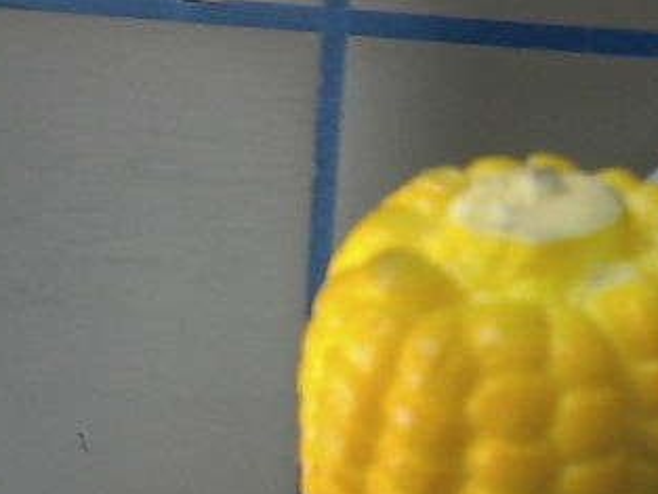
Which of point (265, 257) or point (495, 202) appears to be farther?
point (265, 257)

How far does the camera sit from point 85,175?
1.350ft

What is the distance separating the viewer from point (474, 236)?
0.099 meters

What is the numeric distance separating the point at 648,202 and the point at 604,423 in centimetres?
2.8

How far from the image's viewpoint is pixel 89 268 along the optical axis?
0.425 meters

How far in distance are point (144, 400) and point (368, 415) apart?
36.0cm

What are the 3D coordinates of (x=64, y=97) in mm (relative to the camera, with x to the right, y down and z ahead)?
(-105, -60, 402)

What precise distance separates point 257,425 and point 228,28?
6.83 inches

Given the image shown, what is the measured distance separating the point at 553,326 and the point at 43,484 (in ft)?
1.358

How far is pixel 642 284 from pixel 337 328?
1.21 inches

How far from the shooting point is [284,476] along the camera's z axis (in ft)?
1.459

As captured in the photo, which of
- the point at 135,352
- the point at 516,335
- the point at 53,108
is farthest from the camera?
the point at 135,352

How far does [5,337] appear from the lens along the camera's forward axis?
440 mm

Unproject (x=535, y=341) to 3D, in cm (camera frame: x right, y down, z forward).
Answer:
(2.0, 0.9, 9.1)

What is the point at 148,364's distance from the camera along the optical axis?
43.5 cm

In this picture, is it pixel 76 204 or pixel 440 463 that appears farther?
pixel 76 204

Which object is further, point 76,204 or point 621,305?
point 76,204

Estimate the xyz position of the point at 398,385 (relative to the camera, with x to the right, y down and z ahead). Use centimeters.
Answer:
(0.7, 1.3, 9.3)

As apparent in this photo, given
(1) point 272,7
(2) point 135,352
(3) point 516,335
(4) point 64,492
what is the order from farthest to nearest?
(4) point 64,492, (2) point 135,352, (1) point 272,7, (3) point 516,335

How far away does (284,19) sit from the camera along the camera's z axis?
38.0 cm

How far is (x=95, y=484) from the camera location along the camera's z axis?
1.505 ft

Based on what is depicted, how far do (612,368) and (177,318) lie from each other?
349mm

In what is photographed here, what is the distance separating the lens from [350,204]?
1.315 ft
